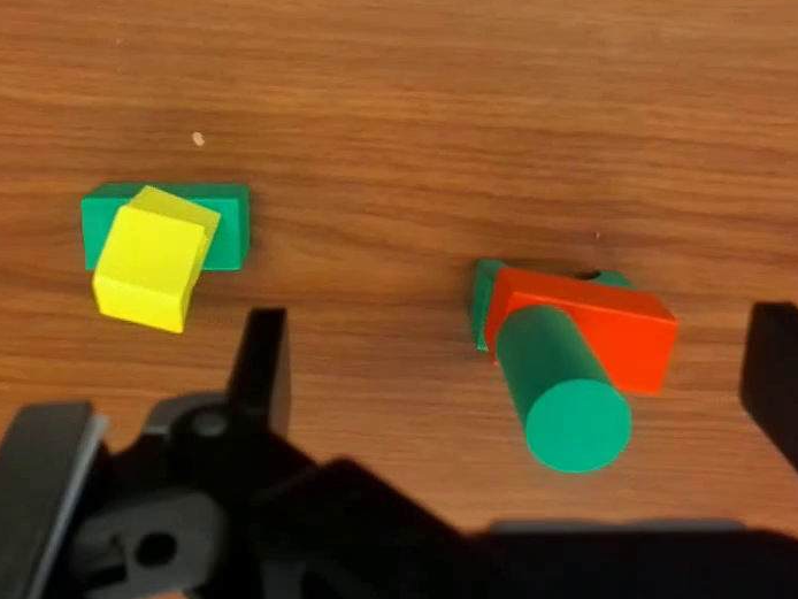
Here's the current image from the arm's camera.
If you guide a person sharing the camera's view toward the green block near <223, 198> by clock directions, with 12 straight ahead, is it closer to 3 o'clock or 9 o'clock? 9 o'clock
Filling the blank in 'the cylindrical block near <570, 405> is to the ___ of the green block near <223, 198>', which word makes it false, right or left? left
